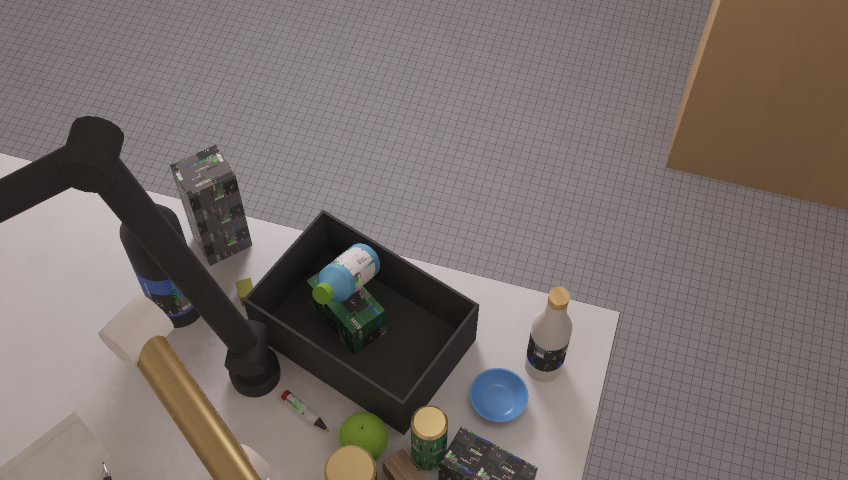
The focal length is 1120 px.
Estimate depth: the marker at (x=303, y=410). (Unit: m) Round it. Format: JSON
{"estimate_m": 1.7}
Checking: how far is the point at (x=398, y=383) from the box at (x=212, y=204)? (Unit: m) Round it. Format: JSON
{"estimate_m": 0.4}
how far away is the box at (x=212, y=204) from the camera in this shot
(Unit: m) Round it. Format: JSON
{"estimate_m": 1.7}
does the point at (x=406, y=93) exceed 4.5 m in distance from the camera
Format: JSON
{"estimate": false}
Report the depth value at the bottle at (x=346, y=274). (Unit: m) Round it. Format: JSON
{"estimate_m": 1.7}
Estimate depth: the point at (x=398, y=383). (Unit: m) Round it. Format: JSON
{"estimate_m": 1.8}
